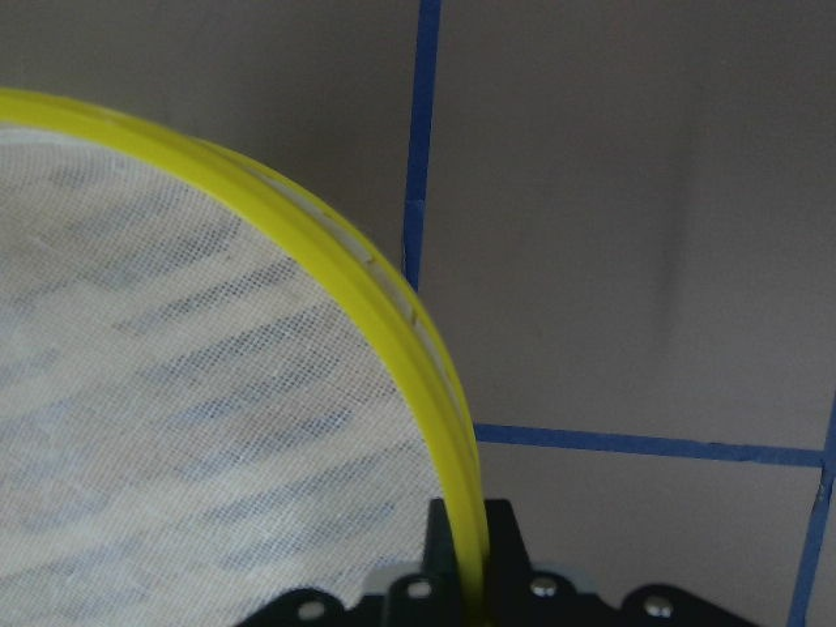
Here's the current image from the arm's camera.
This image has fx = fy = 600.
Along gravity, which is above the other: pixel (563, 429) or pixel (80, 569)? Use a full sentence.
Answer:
The one that's higher is pixel (80, 569).
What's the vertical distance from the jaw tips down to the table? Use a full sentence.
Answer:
The fingertips are 15.7 centimetres off the table.
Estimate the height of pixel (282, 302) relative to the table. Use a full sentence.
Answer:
Measured up from the table, pixel (282, 302) is at 15.3 centimetres.
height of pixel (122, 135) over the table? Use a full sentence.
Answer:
Measured up from the table, pixel (122, 135) is at 17.9 centimetres.
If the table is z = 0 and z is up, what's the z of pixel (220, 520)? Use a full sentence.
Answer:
Pixel (220, 520) is 14.9 centimetres above the table.
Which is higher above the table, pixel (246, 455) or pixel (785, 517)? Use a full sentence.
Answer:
Of pixel (246, 455) and pixel (785, 517), pixel (246, 455) is higher.
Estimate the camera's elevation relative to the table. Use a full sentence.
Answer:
The camera is 30.3 centimetres above the table.
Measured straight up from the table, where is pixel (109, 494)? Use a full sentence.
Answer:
Pixel (109, 494) is 14.6 centimetres above the table.
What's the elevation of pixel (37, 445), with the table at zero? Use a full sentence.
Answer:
Measured up from the table, pixel (37, 445) is at 14.7 centimetres.
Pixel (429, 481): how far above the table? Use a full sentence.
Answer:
Measured up from the table, pixel (429, 481) is at 16.0 centimetres.
